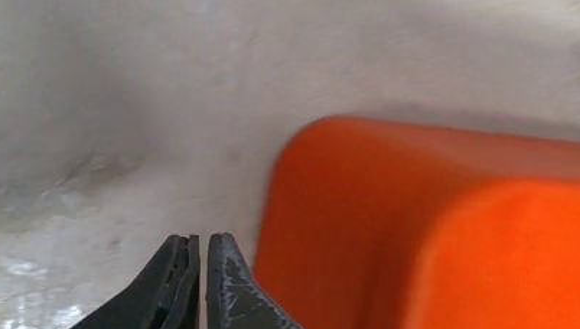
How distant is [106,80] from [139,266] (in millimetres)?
54

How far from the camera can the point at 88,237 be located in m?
0.163

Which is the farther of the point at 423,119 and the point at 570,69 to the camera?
the point at 570,69

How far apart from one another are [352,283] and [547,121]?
129 millimetres

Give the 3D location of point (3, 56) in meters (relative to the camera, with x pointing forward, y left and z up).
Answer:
(0.140, 0.068, 0.025)

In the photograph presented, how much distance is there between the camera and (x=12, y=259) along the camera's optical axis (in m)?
0.154

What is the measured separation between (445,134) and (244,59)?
0.066 m

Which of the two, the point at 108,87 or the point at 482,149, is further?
the point at 482,149

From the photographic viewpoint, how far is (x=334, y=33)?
0.598 feet

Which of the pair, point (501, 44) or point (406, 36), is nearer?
point (406, 36)

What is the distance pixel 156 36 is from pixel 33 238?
0.200 ft

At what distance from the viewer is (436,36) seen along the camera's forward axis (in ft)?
0.659

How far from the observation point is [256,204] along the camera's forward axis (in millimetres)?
186

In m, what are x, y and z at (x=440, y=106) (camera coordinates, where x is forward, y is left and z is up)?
(0.210, -0.049, 0.020)

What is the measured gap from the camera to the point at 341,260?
0.151 metres

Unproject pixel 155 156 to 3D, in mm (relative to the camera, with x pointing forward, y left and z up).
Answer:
(165, 37, 2)

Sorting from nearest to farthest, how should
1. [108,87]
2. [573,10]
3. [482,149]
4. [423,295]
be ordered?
[423,295] < [108,87] < [482,149] < [573,10]

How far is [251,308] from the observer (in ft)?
0.320

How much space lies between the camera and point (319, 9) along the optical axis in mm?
178

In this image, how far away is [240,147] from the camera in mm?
178

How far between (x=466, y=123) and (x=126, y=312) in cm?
15.6

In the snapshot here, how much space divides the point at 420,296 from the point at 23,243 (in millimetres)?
98

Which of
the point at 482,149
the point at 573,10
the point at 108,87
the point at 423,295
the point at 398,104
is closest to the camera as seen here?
the point at 423,295
